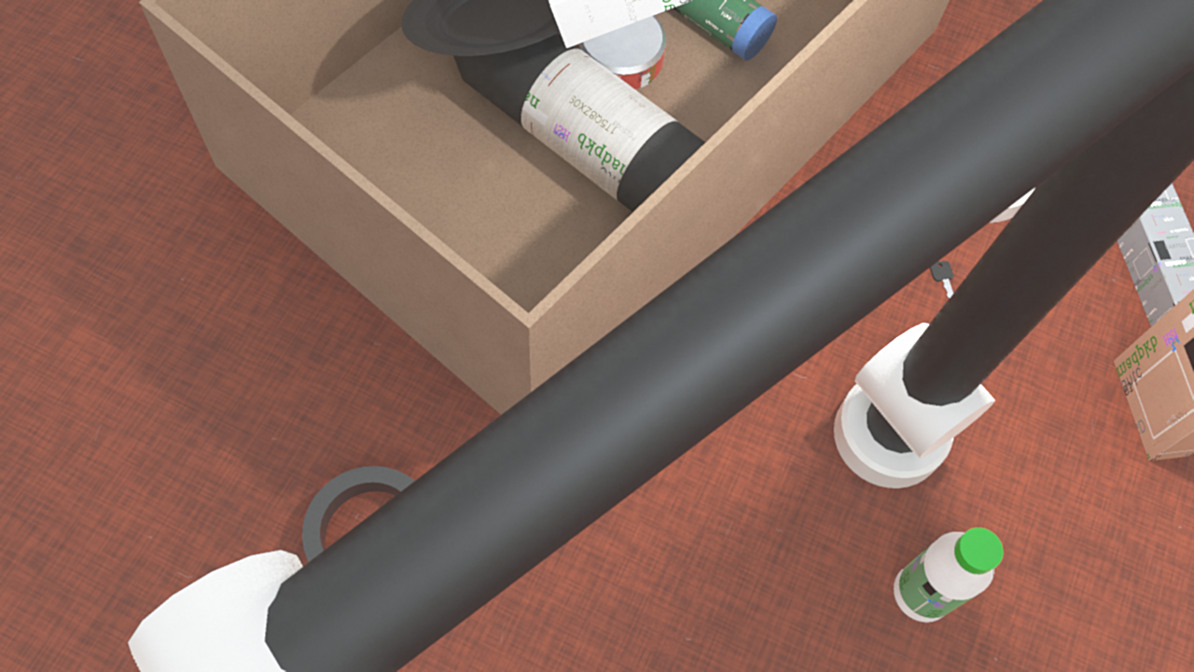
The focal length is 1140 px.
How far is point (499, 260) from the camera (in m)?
1.018
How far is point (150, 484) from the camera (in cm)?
92.0
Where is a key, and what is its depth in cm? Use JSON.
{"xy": [943, 275], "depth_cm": 103.0}
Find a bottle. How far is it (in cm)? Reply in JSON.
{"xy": [584, 116], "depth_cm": 99.0}
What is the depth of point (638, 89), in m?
1.105
